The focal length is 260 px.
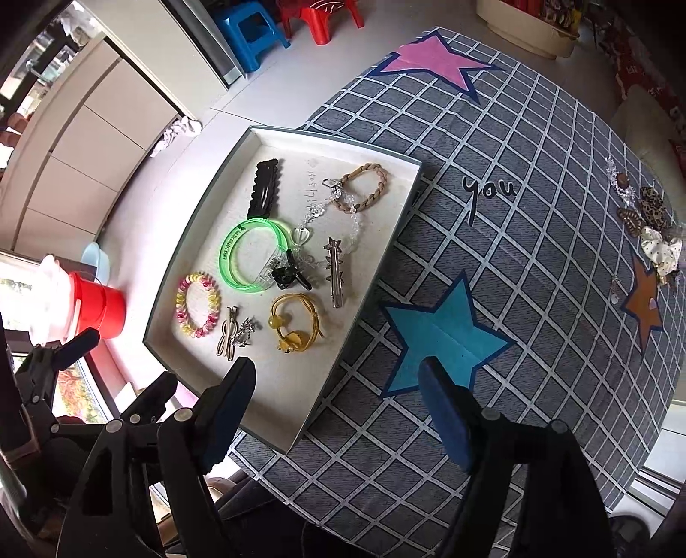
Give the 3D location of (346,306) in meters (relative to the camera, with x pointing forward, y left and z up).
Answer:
(0.239, -0.009, -0.012)

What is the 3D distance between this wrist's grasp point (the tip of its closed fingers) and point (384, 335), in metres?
0.11

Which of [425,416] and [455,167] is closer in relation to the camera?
[425,416]

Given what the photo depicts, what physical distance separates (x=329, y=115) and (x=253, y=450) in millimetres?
406

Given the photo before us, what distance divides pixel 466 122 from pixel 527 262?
0.19 meters

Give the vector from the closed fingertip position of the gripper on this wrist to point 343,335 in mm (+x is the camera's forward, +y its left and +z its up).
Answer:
(106, -6, -1)

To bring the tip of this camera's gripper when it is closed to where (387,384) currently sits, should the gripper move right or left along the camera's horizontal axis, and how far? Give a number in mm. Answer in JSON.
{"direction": "right", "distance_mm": 45}

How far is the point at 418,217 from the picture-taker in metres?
0.24

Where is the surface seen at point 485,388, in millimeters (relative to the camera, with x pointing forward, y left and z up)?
(208, -140, -90)

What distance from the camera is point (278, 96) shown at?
3.357 ft

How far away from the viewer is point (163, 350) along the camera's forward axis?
0.26 metres

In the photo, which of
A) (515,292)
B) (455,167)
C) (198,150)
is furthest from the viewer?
(198,150)

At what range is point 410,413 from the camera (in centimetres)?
21.8

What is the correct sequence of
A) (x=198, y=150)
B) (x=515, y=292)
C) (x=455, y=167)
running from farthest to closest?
(x=198, y=150) → (x=455, y=167) → (x=515, y=292)

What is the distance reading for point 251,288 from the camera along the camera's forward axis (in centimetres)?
24.4

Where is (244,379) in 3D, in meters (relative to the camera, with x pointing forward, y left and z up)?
(0.100, 0.038, -0.036)

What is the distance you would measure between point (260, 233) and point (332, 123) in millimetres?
165

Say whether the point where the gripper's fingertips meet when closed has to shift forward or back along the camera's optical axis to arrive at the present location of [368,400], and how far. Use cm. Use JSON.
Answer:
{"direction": "forward", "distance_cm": 9.8}

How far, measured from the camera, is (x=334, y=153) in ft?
0.84

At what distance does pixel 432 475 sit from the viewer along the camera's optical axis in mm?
202

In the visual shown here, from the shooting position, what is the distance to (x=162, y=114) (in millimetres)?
983

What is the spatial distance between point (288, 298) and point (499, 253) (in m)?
0.21

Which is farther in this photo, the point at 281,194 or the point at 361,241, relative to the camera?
the point at 281,194

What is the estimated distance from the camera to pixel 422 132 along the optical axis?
25.6cm

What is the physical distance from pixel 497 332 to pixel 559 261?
0.369 feet

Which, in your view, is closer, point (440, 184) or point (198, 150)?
point (440, 184)

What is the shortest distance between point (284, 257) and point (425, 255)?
0.13 meters
